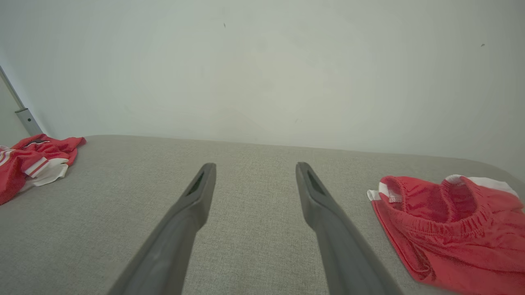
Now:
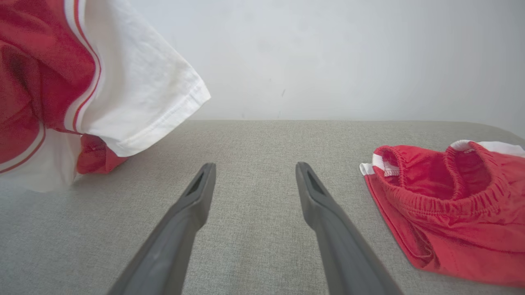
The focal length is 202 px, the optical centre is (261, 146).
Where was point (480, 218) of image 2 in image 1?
[468, 239]
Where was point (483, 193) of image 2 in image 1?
[470, 218]
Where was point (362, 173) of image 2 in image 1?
[369, 198]
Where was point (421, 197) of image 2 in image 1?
[420, 220]
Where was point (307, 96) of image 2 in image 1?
[317, 126]
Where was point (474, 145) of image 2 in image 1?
[465, 179]
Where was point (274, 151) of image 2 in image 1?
[290, 174]
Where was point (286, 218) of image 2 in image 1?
[303, 233]
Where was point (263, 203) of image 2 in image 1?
[283, 219]
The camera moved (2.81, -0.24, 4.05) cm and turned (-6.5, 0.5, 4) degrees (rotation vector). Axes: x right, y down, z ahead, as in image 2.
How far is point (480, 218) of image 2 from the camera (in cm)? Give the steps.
Same point in image 1: (468, 239)
Lens distortion: too large to triangulate
Depth by eye ≈ 14.1 cm
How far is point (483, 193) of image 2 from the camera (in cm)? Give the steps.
Same point in image 1: (470, 218)
Lens distortion: too large to triangulate
Depth by eye ≈ 13.5 cm
